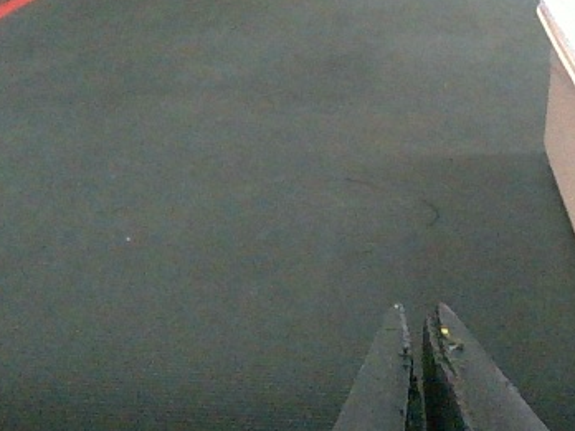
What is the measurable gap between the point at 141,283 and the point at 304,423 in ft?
0.523

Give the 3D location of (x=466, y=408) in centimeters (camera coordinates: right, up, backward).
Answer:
(2.0, -2.2, -7.4)

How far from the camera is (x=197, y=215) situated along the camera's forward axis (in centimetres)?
54.8

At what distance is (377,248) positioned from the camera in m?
0.496

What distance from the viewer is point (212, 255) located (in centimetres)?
50.2

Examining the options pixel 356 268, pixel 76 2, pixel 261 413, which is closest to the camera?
pixel 261 413

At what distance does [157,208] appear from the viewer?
55.8cm

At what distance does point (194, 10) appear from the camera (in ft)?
3.435

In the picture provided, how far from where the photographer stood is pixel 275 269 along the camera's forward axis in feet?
1.582

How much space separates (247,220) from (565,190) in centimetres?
25.1

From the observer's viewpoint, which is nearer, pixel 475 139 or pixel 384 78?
pixel 475 139

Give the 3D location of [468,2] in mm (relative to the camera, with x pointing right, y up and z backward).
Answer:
(296, 352, -1058)

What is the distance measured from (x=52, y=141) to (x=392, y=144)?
0.330 metres

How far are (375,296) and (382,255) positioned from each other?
4.7cm

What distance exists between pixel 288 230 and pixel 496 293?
0.167 m

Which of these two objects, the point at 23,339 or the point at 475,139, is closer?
the point at 23,339

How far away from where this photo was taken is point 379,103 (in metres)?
0.722

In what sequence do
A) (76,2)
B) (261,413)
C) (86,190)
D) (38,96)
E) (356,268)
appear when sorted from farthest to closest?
(76,2) → (38,96) → (86,190) → (356,268) → (261,413)

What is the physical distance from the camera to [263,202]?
0.560m

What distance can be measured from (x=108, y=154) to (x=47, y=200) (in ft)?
0.285

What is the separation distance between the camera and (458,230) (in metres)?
0.509

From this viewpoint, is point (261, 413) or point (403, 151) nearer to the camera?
point (261, 413)

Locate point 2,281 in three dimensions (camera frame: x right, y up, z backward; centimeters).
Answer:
(-19.7, -4.5, -49.0)
